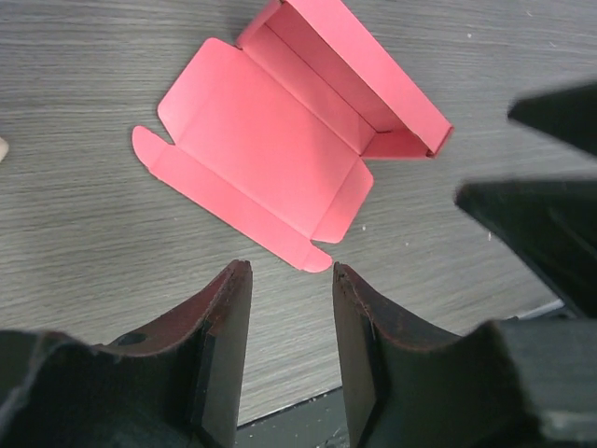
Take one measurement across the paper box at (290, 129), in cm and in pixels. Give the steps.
Real size: about 14.2 cm
Opposite edges: (211, 212), (375, 41)
Size in pixels = sqrt((375 - 211)^2 + (212 - 41)^2) = 237 px
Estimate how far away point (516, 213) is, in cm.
14.6
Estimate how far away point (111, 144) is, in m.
0.214
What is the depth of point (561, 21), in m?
0.397
